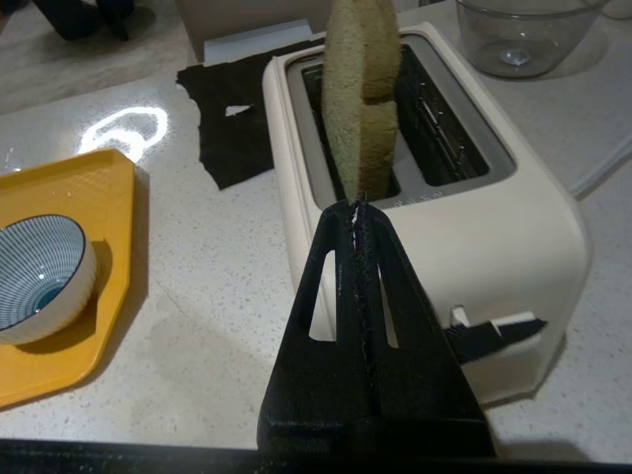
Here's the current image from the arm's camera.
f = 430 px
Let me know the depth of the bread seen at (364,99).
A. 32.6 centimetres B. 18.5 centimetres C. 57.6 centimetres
B
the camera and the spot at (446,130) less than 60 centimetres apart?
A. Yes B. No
A
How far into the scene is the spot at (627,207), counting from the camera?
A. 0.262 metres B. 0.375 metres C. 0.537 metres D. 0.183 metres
B
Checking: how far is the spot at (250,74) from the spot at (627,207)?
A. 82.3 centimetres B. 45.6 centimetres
B
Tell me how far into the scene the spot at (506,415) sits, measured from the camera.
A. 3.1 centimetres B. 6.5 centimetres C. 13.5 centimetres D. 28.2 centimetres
D
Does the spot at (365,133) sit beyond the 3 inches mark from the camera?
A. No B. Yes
B
